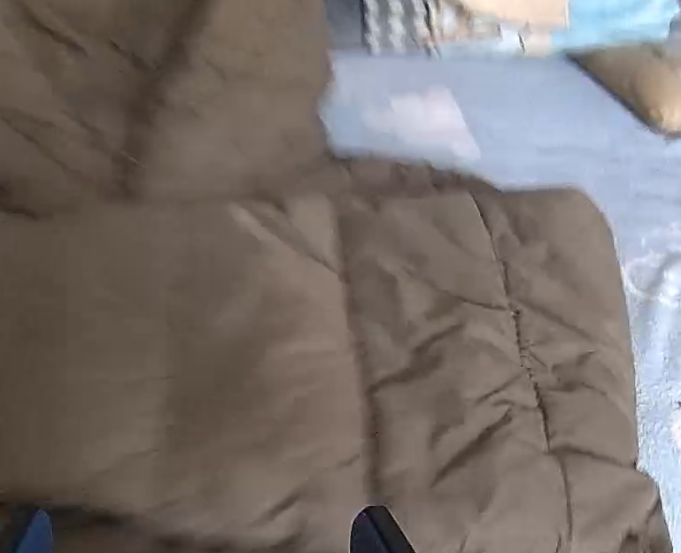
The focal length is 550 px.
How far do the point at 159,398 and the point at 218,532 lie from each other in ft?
0.20

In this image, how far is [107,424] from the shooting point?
19.8 centimetres

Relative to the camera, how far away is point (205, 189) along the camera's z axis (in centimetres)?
31.1

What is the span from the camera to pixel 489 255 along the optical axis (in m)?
0.25

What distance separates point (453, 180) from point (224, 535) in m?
0.24

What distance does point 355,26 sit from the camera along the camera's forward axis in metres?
0.50

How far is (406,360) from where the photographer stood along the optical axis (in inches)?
8.59

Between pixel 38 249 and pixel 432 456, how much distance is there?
225mm

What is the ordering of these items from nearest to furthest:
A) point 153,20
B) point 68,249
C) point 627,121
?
point 68,249
point 153,20
point 627,121

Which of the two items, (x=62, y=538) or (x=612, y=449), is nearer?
(x=62, y=538)

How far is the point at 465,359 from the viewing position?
0.21m

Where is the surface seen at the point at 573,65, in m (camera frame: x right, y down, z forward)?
(0.286, -0.251, 0.571)

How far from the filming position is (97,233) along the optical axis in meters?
0.26

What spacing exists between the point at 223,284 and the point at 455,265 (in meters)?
0.10

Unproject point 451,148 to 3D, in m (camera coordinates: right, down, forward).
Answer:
(0.091, -0.103, 0.424)

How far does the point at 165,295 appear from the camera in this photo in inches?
9.16

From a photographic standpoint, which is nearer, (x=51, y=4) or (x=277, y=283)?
(x=277, y=283)

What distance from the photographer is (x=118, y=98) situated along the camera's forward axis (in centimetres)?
37.2

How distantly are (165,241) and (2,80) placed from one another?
19.7 centimetres

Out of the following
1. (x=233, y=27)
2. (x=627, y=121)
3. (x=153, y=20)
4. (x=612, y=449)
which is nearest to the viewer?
(x=612, y=449)

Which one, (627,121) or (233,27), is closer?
(233,27)

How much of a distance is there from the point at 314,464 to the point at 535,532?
9.0 cm

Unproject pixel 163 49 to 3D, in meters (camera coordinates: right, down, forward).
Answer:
(-0.127, -0.182, 0.387)
